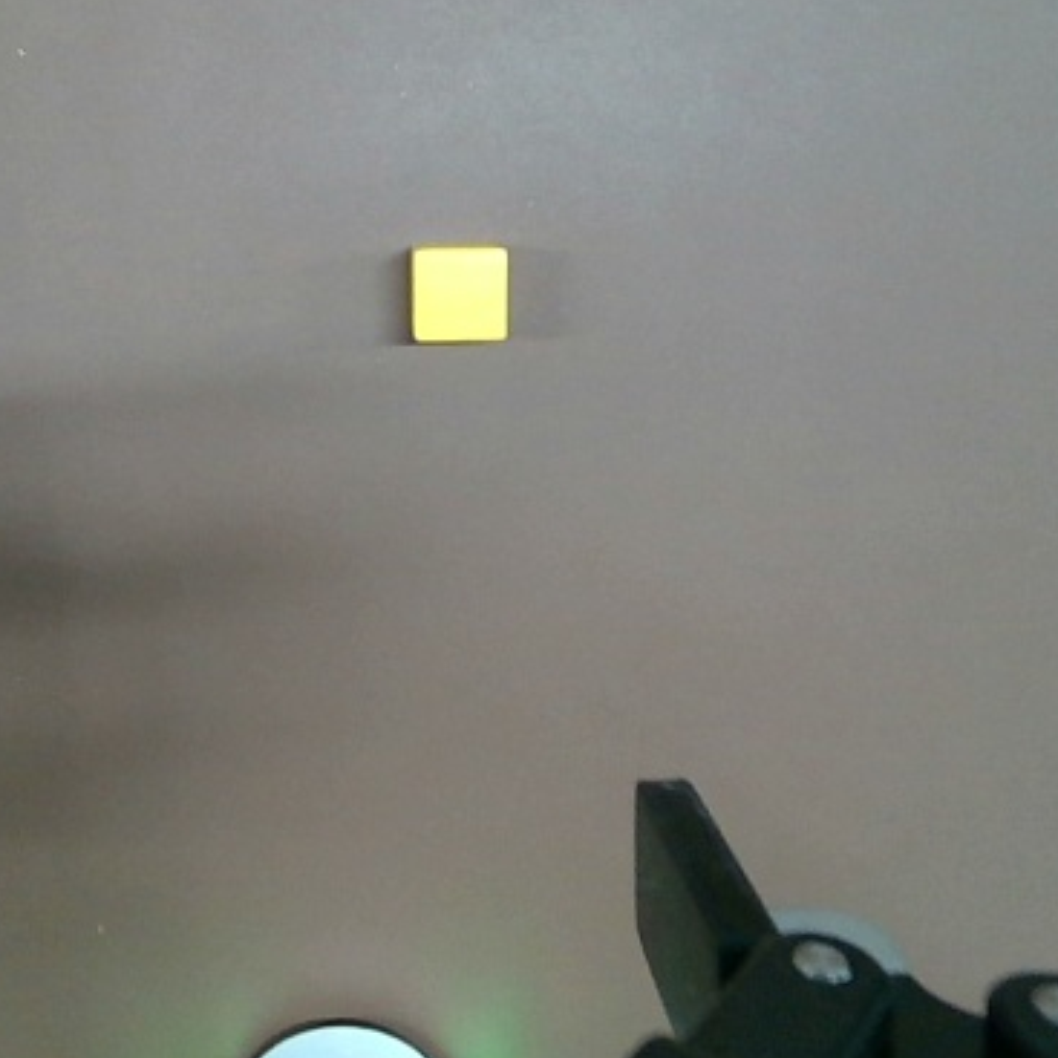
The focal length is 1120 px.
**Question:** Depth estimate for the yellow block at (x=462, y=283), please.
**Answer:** ~63.1 centimeters

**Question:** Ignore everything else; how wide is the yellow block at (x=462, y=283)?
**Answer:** ~5.2 centimeters

